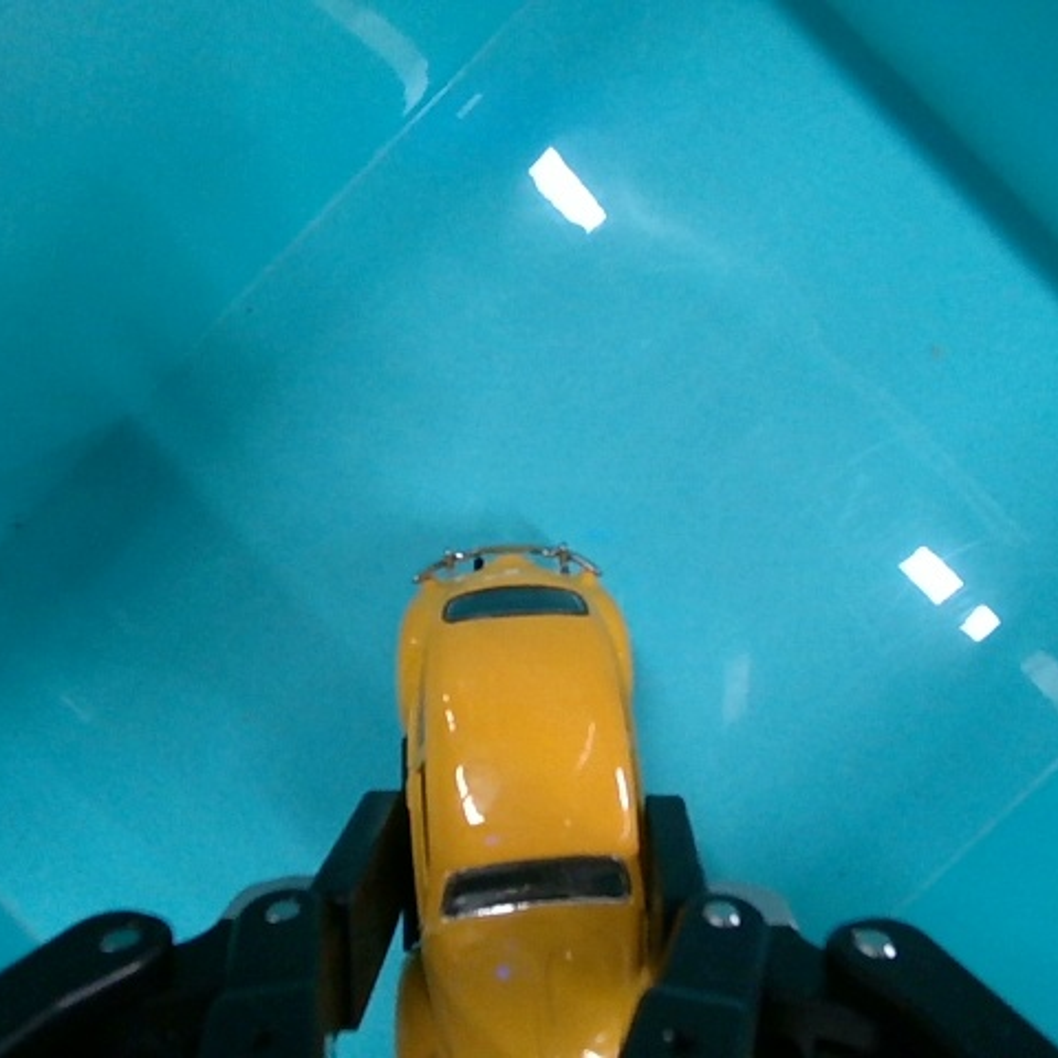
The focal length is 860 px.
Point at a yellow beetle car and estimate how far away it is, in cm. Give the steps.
Position in the image: (527, 964)
Opposite edges: (408, 802), (642, 802)
Size in the image = 642 - 408 = 234 px
Real size ~ 3.8 cm
Distance = focal length * real size / size in the image = 860 * 3.8 / 234 = 14.0 cm
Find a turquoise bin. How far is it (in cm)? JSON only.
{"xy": [851, 318], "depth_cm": 20.2}
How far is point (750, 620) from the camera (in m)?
0.205
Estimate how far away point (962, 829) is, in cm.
20.5
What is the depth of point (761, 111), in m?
0.201
